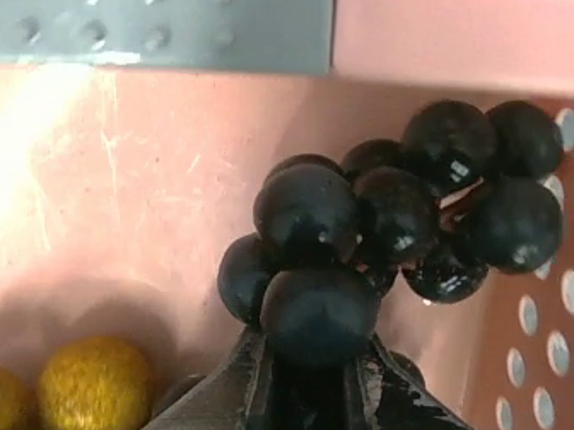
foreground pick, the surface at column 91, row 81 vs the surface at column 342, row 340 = surface at column 342, row 340
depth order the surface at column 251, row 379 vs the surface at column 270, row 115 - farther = surface at column 270, row 115
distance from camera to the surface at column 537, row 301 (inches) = 5.8
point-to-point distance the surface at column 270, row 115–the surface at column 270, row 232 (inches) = 1.7
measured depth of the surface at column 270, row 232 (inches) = 4.6
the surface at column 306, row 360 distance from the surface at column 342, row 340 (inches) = 0.3
